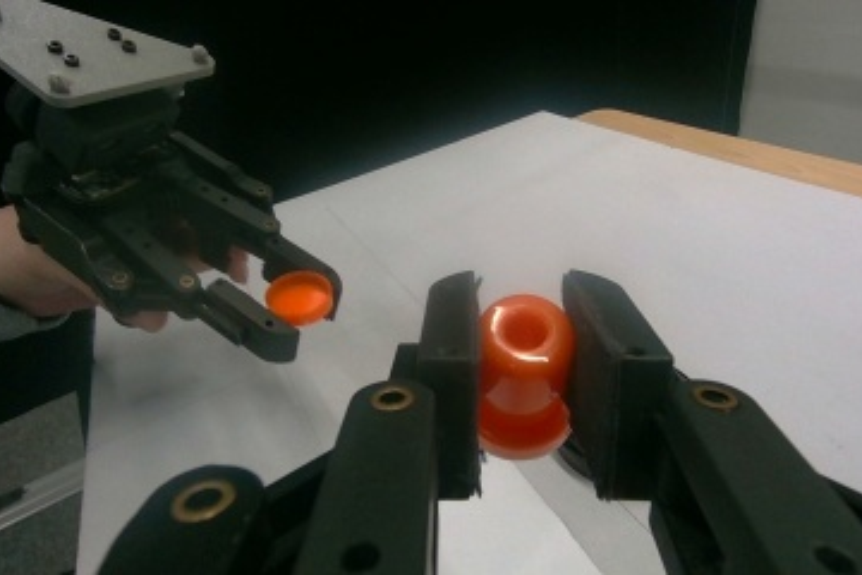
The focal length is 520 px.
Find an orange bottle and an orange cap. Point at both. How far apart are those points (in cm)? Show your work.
Orange bottle: at (527, 336), depth ≈ 9.4 cm
Orange cap: at (298, 293), depth ≈ 21.4 cm
Gap across the image ≈ 8.3 cm
Depth gap = 21.4 − 9.4 = 12.0 cm
Total distance = √(gap across the image² + depth gap²) = √(8.3² + 12.0²) = 14.6 cm
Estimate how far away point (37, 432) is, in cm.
123.7
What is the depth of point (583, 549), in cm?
19.3
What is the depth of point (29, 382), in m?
1.15
